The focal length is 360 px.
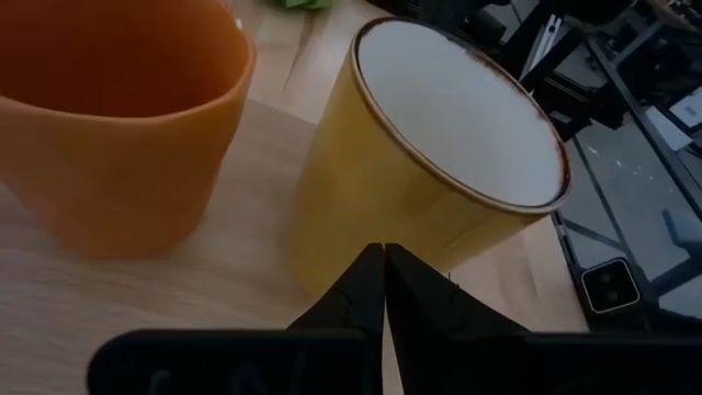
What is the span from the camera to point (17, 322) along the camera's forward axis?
12.7cm

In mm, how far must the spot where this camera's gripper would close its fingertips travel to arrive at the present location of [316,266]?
65

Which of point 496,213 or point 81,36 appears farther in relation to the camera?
point 81,36

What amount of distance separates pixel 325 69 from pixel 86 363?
35.7cm

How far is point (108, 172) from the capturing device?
0.351ft

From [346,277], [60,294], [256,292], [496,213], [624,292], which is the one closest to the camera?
[346,277]

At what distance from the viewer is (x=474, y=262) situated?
317 millimetres

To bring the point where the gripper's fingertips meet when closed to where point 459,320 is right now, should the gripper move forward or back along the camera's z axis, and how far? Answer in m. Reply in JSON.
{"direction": "back", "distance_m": 0.049}

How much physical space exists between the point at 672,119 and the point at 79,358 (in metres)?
2.390

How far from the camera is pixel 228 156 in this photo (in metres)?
0.216

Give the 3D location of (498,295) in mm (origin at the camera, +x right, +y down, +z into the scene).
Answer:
(126, 82, 308)

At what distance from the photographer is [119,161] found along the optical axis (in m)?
0.105

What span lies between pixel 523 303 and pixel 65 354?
32.1cm

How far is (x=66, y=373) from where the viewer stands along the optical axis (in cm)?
12.5

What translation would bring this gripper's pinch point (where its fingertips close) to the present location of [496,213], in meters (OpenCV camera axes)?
(0.034, -0.015, 0.001)

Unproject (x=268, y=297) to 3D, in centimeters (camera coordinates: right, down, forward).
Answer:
(-4.2, 4.8, 17.5)

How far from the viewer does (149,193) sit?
124 mm

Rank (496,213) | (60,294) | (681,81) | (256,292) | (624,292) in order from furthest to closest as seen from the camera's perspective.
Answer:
(681,81)
(624,292)
(256,292)
(60,294)
(496,213)

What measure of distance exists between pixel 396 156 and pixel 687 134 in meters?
2.302

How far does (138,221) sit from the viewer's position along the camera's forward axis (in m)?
0.135

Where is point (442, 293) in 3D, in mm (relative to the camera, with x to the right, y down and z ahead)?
(18, 19, 71)

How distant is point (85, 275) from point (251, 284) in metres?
0.069

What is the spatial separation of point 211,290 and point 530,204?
0.139 metres

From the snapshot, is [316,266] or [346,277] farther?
[316,266]

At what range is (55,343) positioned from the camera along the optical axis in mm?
128

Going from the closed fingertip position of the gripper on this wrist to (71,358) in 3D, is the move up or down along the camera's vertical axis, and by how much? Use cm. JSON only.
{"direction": "down", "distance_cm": 3.8}
